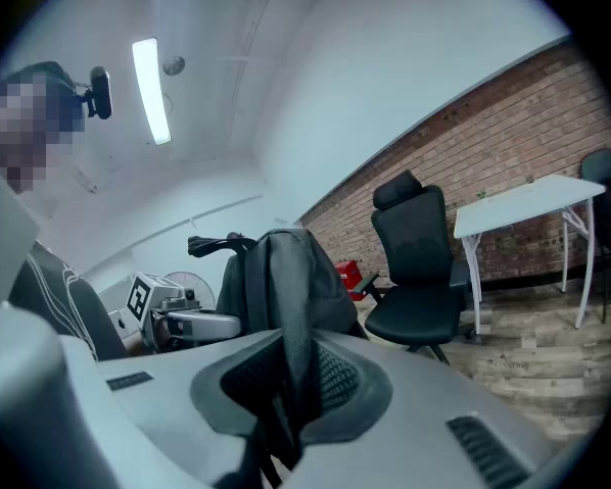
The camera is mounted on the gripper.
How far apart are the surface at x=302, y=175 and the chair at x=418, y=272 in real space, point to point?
167 centimeters
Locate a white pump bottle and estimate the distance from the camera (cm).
The camera can't see the white pump bottle from here.
